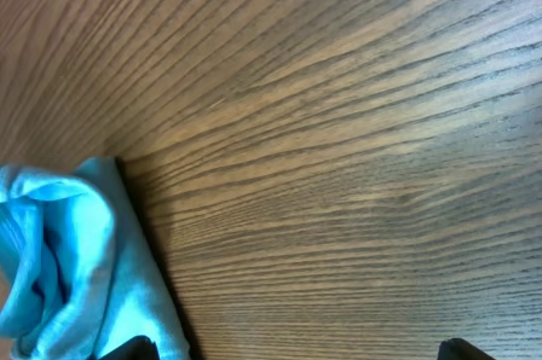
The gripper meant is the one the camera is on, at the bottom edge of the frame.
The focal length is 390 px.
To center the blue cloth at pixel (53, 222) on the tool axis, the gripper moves 163 mm left and 42 mm down.
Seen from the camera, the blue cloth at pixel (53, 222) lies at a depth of 260 mm.
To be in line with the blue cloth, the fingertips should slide 163 mm left.
